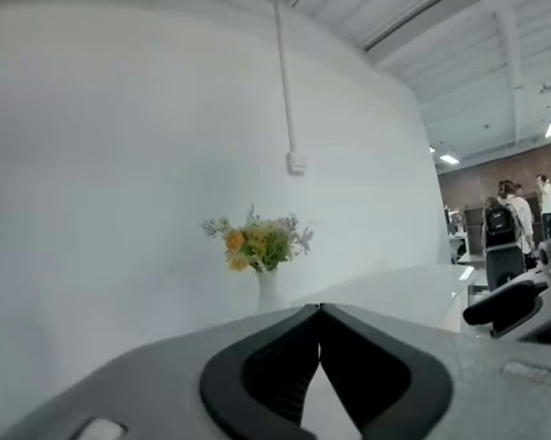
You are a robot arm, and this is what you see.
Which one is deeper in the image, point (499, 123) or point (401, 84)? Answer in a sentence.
Of point (401, 84) and point (499, 123), the more remote from the camera is point (499, 123).
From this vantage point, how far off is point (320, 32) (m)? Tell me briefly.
Along the camera's viewing axis, point (320, 32) is 1.21 metres out.
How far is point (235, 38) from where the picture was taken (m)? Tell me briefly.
Point (235, 38) appears at a camera distance of 0.85 metres.
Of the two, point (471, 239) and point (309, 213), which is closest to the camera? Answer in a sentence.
Between point (471, 239) and point (309, 213), the one more in the foreground is point (309, 213).
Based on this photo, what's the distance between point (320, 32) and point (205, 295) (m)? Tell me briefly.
The 3D distance between point (320, 32) and point (205, 295) comes to 1.87 metres.
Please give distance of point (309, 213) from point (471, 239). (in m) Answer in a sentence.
A string stretched from point (309, 213) to point (471, 239) would measure 2.37 metres.
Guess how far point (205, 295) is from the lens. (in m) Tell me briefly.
The photo places point (205, 295) at a depth of 0.69 metres.
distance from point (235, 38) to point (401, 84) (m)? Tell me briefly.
Point (235, 38) and point (401, 84) sit about 2.13 metres from each other.
